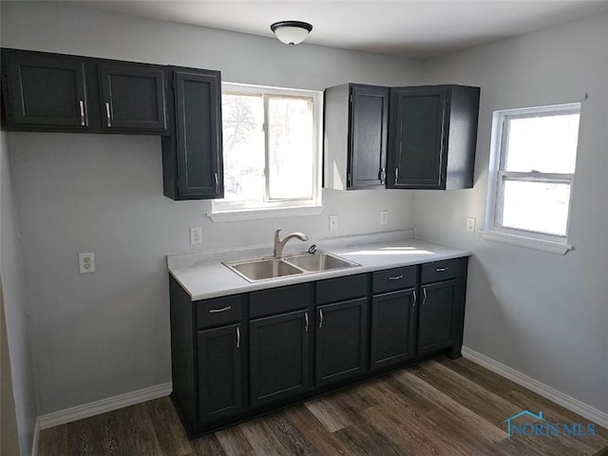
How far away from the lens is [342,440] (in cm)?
246

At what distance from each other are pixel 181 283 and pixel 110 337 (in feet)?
2.18

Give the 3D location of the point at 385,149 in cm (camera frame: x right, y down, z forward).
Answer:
(62, -60, 323)

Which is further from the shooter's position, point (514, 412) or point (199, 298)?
point (514, 412)

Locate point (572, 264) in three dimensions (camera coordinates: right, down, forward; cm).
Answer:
(172, 23, 273)

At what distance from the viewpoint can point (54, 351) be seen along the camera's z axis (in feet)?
8.29

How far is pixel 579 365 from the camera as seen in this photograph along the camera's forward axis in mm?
2734

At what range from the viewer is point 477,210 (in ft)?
10.9

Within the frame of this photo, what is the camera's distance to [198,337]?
2.34m

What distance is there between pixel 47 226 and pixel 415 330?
2542 mm

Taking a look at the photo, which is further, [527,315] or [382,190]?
[382,190]

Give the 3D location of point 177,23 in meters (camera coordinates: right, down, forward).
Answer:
(-0.79, -1.27, 2.63)

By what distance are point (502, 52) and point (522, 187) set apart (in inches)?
38.5

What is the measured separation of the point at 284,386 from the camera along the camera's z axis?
2.66m

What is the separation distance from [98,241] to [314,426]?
1.73 metres

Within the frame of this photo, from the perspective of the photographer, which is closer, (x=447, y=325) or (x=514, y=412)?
(x=514, y=412)

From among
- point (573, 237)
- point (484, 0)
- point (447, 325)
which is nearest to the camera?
point (484, 0)

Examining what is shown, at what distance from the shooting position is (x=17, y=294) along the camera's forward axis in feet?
6.96

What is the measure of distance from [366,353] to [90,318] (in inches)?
71.5

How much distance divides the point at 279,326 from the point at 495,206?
74.9 inches

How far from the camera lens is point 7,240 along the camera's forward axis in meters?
1.93

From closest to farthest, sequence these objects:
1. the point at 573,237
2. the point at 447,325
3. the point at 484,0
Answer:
the point at 484,0 < the point at 573,237 < the point at 447,325

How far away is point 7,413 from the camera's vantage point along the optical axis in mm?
1735
